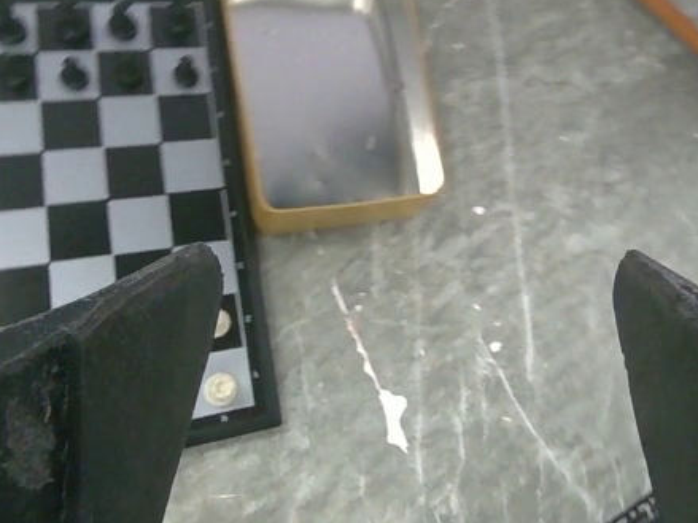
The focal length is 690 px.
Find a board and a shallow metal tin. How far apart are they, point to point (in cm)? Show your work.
Board: at (7, 159), depth ≈ 37.8 cm
Shallow metal tin: at (344, 167), depth ≈ 46.1 cm
Gap across the image ≈ 17.6 cm
Depth gap = 46.1 − 37.8 = 8.3 cm
Total distance = √(gap across the image² + depth gap²) = √(17.6² + 8.3²) = 19.5 cm
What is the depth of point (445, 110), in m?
0.506
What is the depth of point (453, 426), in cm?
43.2
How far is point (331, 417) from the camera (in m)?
0.409
